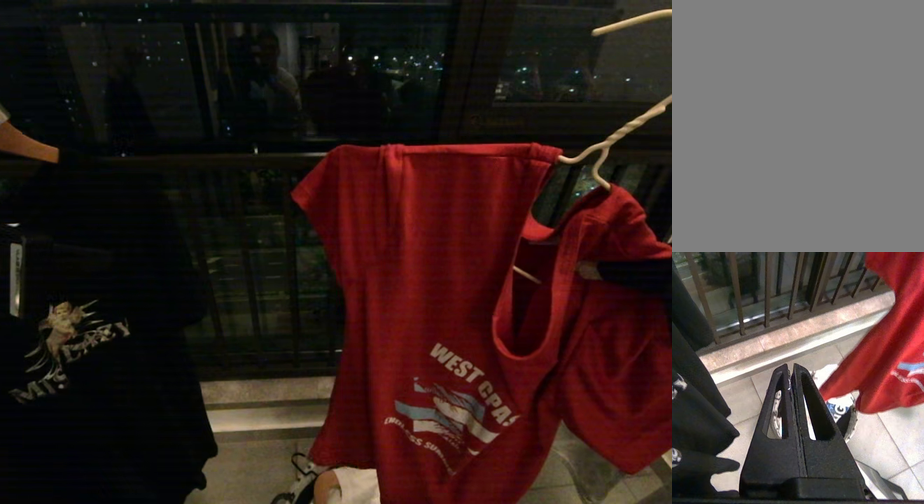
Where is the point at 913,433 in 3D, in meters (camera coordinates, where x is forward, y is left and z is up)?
(1.379, -0.658, -0.321)

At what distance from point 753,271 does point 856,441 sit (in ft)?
3.305

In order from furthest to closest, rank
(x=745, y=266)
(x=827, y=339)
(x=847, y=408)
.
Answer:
(x=827, y=339) > (x=847, y=408) > (x=745, y=266)

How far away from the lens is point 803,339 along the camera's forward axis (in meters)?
1.205

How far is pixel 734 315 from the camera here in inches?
39.68

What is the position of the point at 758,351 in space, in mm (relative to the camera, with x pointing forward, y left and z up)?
(1116, 199, 133)

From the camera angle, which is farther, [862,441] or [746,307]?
[862,441]

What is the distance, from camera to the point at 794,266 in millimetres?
937

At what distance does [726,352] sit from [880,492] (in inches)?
36.65

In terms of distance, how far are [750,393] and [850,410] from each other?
1.806 feet

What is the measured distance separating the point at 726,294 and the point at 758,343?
0.313 m

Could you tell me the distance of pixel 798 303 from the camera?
1.175 metres

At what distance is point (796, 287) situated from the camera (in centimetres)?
99.7

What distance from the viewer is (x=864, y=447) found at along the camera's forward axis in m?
1.297

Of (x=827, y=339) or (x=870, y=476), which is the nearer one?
(x=870, y=476)

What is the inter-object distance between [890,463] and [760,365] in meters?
0.896

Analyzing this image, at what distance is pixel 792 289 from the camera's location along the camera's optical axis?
100.7 centimetres

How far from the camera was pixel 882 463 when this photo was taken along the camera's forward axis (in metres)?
1.289

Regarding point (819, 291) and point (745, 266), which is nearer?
point (745, 266)

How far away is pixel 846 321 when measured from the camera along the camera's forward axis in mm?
1250

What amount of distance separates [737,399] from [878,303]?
0.948 meters

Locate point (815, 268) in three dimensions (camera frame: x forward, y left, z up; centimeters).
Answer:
(100.3, -7.3, 47.5)

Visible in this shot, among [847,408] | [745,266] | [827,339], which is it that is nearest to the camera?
[745,266]
